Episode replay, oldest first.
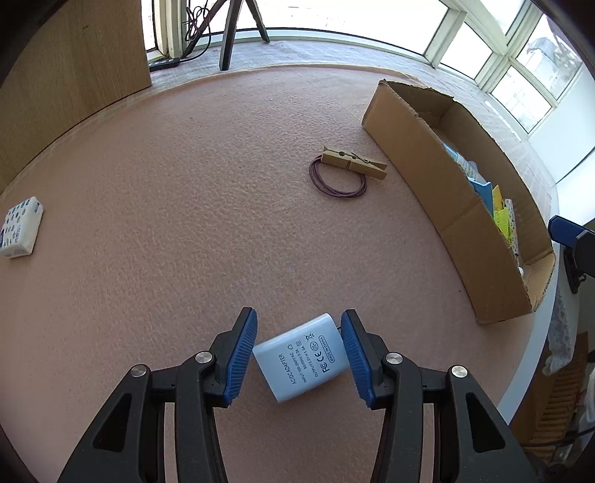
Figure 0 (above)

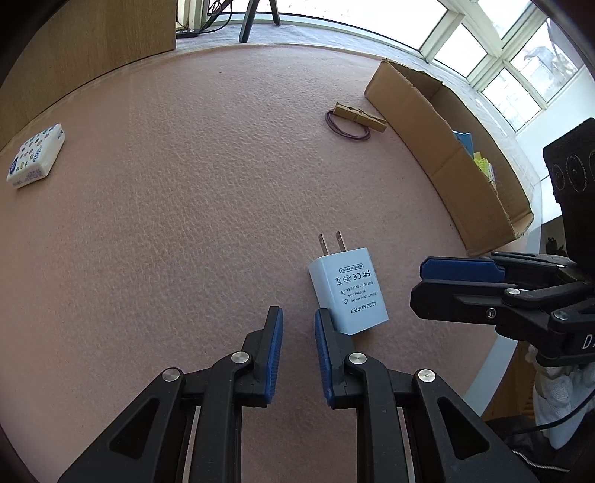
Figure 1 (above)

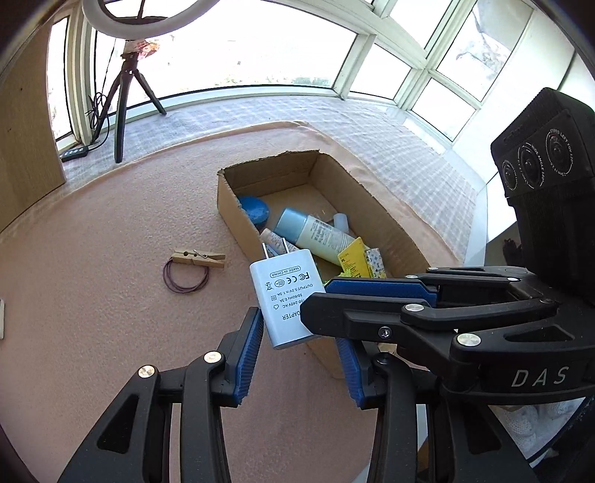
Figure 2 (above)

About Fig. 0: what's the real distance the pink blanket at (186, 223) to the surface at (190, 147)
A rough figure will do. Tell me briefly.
About 82 mm.
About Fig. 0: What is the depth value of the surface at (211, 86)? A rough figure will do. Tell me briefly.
221 mm, roughly.
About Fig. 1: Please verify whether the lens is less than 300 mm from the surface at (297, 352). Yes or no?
Yes
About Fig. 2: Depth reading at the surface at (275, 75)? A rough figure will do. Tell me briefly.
563 mm, roughly.
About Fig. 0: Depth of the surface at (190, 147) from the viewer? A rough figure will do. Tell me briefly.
That's 176 mm.
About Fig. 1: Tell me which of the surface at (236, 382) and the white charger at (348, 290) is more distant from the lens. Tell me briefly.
The white charger at (348, 290) is the more distant one.
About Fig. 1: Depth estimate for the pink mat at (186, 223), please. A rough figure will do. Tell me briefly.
Its depth is about 134 mm.
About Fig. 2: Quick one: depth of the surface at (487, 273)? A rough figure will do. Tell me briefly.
Depth: 97 mm.
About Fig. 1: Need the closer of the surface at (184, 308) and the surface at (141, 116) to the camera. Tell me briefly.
Closer: the surface at (184, 308)
